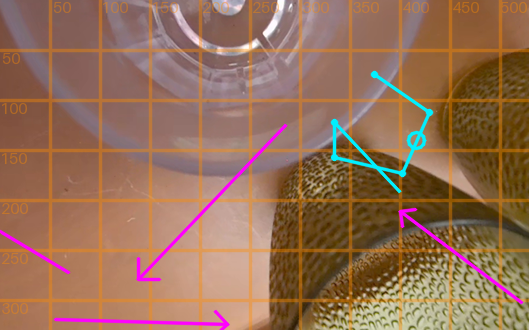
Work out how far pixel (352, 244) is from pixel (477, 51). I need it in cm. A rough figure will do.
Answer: roughly 13cm
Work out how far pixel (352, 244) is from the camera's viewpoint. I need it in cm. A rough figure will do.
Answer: Somewhere near 9cm.
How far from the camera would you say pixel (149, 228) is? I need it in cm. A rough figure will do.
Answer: I'd estimate 18cm.
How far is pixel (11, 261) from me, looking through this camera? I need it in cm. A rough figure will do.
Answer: It's roughly 18cm from the lens.
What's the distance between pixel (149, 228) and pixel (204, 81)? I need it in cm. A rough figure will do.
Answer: Straight line: 7cm.
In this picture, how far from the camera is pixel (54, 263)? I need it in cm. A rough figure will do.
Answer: It's roughly 19cm from the lens.
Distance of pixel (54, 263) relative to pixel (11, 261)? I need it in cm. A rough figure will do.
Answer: I get 2cm.
